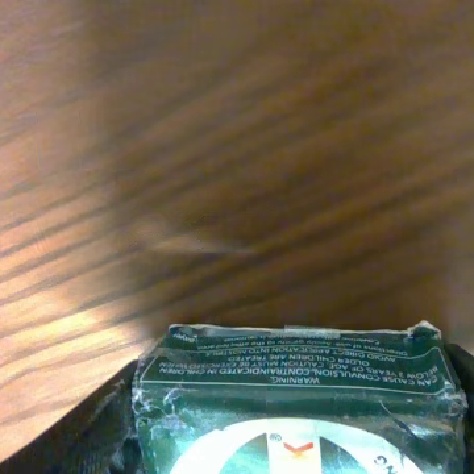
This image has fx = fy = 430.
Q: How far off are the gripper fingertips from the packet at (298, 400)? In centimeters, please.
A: 2.2
